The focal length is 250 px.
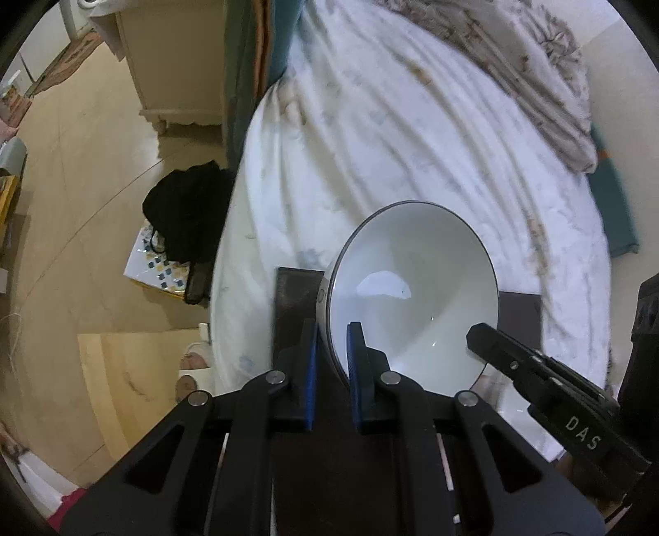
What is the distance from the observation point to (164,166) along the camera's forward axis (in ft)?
2.086

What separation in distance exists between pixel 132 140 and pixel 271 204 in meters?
0.846

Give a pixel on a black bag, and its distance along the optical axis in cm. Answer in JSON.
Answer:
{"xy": [185, 214], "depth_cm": 38.3}

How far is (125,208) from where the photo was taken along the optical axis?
577 mm

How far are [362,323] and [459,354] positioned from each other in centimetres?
6.6

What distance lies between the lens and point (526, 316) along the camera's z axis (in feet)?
1.117

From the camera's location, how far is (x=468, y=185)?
344 millimetres

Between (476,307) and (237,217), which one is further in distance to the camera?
(237,217)

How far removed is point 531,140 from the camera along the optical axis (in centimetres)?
48.9

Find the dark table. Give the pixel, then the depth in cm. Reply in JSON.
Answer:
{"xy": [294, 292], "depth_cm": 22.8}

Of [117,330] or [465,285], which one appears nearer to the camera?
[465,285]

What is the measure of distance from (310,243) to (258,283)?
0.062 m

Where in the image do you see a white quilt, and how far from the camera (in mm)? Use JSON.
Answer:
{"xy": [391, 135], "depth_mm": 306}

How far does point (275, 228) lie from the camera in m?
0.231

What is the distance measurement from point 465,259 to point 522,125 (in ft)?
2.355

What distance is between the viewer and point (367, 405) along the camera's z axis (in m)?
0.067

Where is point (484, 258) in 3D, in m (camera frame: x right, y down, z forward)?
(0.091, -0.004, 0.131)

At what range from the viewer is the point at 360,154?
0.278 metres

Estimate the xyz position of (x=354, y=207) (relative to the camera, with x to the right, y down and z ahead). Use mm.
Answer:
(24, -60, 262)

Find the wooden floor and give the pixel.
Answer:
(74, 173)
